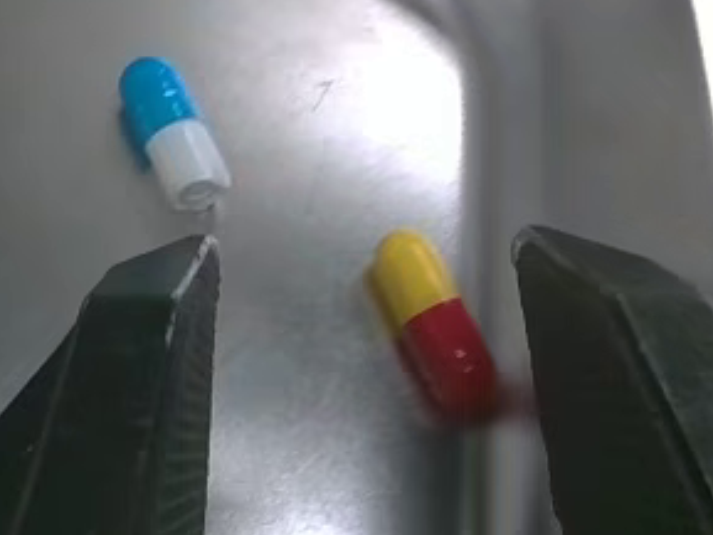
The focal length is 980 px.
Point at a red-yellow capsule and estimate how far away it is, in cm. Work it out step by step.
Pixel: (445, 353)
Opposite edges: (388, 238), (479, 421)
Span in the image = sqrt((479 - 388)^2 + (421 - 238)^2) = 204 px
True span ≈ 2.2 cm
Depth = focal length * true span / span in the image = 980 * 2.2 / 204 = 10.6 cm
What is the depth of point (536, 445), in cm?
10.0
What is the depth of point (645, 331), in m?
0.073
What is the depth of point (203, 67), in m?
0.123
